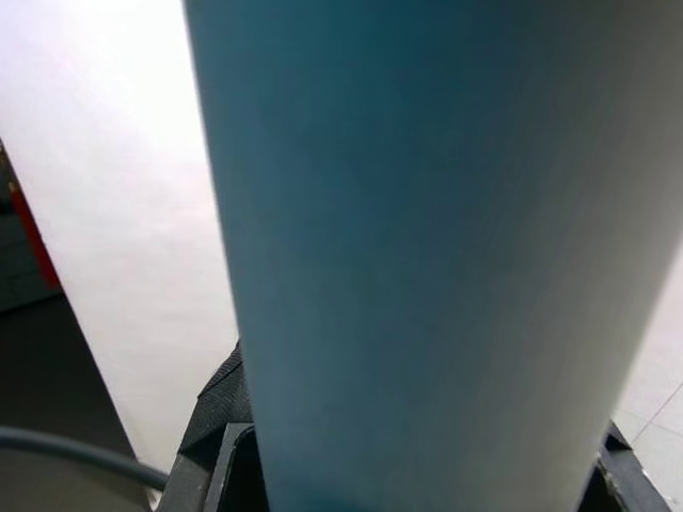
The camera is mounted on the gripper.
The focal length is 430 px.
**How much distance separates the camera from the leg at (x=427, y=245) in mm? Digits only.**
40

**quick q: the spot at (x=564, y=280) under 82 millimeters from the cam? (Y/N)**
Y

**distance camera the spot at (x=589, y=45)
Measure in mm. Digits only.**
35

